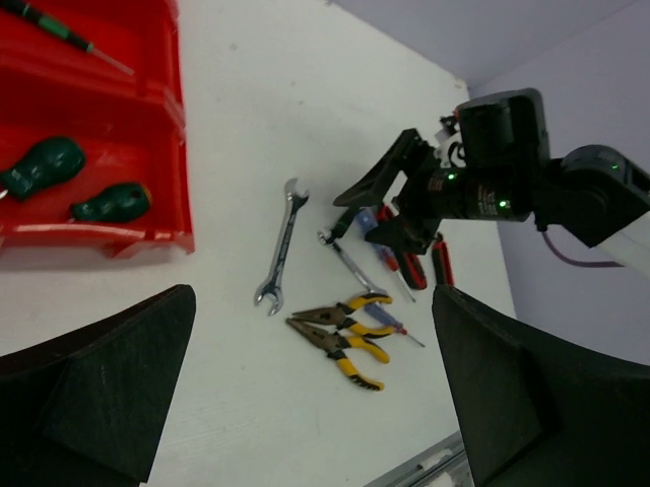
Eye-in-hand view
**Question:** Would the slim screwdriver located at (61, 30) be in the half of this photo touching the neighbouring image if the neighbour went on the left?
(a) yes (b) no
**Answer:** a

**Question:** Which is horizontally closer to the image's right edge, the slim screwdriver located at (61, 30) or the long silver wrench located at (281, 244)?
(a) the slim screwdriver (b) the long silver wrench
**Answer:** b

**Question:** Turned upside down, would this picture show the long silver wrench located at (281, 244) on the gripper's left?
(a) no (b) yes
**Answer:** a

